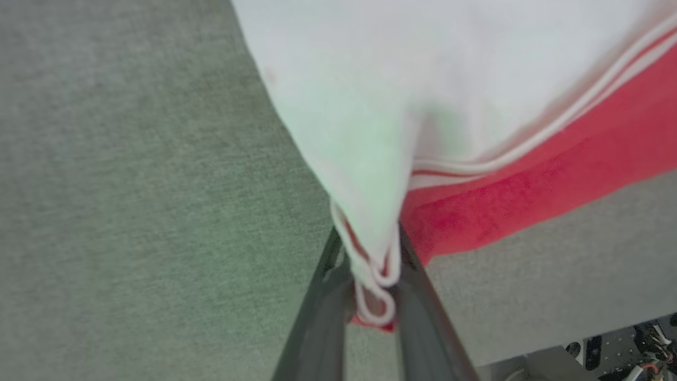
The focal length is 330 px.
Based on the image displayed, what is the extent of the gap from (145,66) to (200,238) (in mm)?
53

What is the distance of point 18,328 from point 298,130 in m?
0.122

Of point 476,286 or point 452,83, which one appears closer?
point 452,83

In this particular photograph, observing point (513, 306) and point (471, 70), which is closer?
point (471, 70)

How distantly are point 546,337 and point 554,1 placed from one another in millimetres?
131

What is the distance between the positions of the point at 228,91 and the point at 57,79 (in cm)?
4.5

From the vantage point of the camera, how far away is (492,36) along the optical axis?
7.9 centimetres

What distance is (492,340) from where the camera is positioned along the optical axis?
132mm

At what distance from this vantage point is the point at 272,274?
4.49 inches

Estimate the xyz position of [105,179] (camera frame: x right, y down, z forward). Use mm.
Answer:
(-68, -3, 98)

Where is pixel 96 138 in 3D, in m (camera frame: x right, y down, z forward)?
(-0.068, -0.015, 0.094)

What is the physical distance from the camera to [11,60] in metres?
0.086

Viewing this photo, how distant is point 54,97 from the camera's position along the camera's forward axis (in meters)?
0.090

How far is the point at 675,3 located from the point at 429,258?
0.107 meters

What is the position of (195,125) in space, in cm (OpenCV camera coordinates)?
(-4.1, -1.8, 9.4)

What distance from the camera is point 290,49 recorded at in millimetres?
81

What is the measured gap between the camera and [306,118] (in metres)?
0.088

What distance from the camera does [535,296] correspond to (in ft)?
0.404

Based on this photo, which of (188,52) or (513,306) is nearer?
(188,52)

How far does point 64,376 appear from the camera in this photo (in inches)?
4.99

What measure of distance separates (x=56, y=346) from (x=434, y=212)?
0.141 m
